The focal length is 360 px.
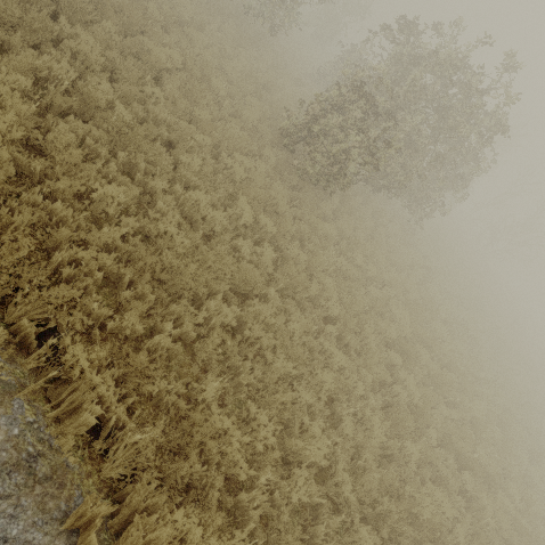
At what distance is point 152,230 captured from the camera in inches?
235

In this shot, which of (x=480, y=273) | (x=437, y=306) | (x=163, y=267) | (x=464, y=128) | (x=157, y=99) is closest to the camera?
(x=163, y=267)

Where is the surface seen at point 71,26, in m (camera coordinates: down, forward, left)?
(-5.19, 7.65, 4.21)

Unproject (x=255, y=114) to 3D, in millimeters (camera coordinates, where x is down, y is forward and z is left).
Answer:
(-4983, 11180, 486)

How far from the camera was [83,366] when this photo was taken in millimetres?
3944

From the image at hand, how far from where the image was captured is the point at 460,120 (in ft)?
39.4

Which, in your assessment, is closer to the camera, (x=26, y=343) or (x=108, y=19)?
(x=26, y=343)

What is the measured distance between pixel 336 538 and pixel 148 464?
2871mm

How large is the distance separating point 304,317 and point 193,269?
3258 mm

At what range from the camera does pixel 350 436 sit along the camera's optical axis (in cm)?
677

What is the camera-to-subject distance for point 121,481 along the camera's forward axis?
4.15 meters

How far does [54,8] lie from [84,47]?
1598 mm

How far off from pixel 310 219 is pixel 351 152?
2232 mm

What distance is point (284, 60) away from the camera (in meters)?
20.0

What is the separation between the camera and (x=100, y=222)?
5704mm

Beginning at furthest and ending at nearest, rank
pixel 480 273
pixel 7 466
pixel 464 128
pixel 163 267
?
pixel 480 273
pixel 464 128
pixel 163 267
pixel 7 466

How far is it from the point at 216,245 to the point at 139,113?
316cm

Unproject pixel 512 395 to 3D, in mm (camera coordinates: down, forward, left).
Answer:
(5112, 15032, -10129)

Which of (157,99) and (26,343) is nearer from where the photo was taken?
(26,343)

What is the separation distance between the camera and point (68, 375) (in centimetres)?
408

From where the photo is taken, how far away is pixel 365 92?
10766mm

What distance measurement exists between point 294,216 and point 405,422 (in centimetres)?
588

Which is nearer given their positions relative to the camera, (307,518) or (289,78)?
(307,518)
